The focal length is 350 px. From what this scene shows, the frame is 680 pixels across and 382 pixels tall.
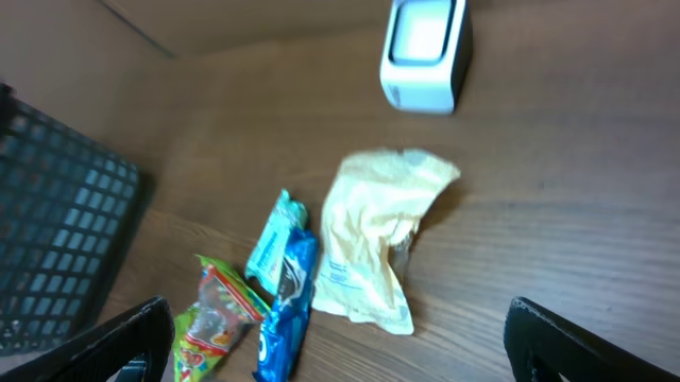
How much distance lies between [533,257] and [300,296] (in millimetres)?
246

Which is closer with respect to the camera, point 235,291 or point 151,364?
point 151,364

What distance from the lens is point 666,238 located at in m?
0.281

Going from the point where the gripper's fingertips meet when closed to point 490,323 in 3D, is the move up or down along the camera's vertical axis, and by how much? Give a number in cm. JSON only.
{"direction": "down", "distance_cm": 9.1}

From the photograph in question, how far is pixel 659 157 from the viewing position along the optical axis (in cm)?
30.3

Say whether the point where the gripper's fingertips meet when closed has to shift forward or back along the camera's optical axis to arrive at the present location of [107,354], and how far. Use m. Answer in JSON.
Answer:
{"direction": "back", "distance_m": 0.025}

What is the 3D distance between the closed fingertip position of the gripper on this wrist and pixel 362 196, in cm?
28.1

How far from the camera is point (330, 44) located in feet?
1.922

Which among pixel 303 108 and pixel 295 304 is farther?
pixel 303 108

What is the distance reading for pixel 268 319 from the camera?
0.390 metres

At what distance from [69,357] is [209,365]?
429 millimetres

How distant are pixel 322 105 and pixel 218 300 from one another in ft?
1.042

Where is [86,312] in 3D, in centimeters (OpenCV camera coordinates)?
(-44.5, 22.0, 60.6)

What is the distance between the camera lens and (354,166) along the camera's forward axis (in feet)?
1.329

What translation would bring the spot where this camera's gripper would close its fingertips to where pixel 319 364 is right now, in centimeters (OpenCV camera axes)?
(-2.0, 16.3, 29.2)

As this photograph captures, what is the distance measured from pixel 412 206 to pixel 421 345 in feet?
0.457

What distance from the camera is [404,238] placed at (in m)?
0.356

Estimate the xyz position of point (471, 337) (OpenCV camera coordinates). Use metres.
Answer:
(0.127, 0.141, 0.324)

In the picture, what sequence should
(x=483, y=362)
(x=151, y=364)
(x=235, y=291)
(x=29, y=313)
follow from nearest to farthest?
(x=151, y=364) → (x=483, y=362) → (x=235, y=291) → (x=29, y=313)

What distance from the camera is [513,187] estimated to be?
0.355 meters

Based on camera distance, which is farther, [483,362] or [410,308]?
[410,308]

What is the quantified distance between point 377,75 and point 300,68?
164 mm

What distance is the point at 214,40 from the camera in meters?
0.771

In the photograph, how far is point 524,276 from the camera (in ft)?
1.051

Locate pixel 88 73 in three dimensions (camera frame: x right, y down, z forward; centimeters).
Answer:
(-64.9, -30.2, 89.2)

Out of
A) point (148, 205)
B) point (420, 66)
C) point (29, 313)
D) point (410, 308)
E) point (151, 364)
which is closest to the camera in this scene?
point (151, 364)

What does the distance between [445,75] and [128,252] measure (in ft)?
2.085
